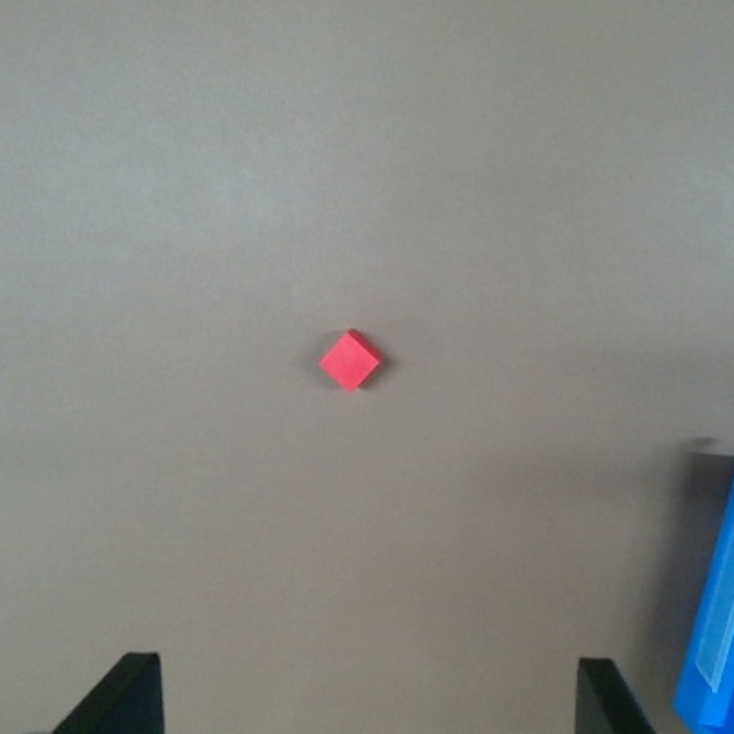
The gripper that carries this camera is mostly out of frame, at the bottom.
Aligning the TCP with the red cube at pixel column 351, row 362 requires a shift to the left.
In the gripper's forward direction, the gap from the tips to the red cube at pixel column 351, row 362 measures 39.6 cm.
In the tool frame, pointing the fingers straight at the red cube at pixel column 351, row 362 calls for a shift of 4.0 cm left and 8.6 cm up.
